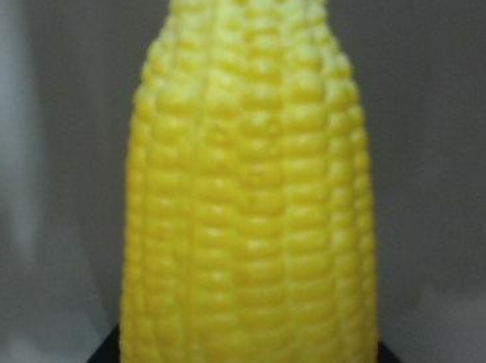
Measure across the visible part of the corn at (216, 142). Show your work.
Actual size ≈ 4.4 cm
Opposite edges: (131, 142), (365, 142)
Size in pixels = 365 - 131 = 234 px
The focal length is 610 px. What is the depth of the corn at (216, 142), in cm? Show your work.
Depth = focal length · actual size / size in pixels = 610 · 4.4 / 234 = 11.5 cm
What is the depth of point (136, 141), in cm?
11.6
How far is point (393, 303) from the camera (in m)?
0.160
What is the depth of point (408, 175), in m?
0.150
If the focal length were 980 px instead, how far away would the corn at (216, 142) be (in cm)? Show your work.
Depth = focal length · actual size / size in pixels = 980 · 4.4 / 234 = 18.4 cm
